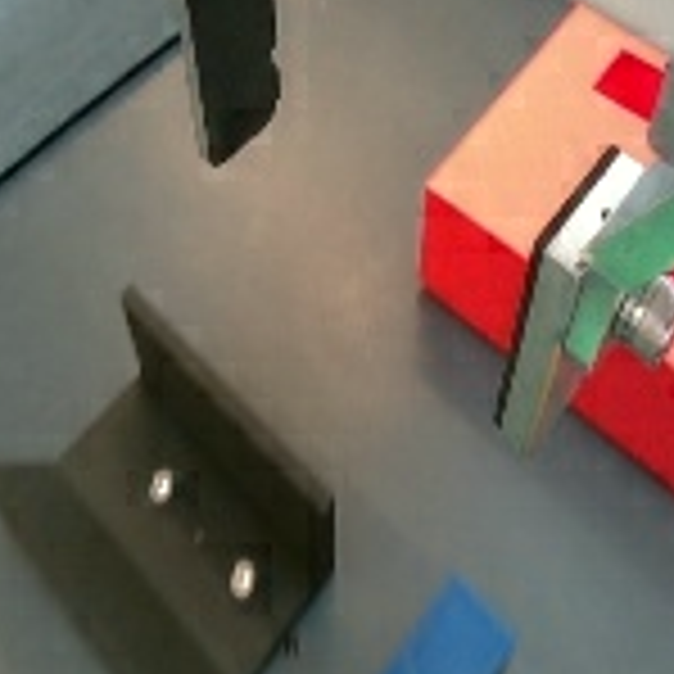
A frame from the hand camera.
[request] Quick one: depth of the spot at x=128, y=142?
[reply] About 42.9 centimeters
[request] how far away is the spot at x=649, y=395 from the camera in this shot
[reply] About 29.7 centimeters
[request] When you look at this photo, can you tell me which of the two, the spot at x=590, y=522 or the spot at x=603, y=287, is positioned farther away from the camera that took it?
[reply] The spot at x=590, y=522
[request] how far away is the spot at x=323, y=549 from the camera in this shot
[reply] About 27.7 centimeters
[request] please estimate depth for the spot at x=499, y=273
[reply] About 32.6 centimeters
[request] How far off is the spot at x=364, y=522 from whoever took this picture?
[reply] About 30.9 centimeters
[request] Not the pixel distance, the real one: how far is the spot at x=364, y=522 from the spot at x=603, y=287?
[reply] About 21.4 centimeters
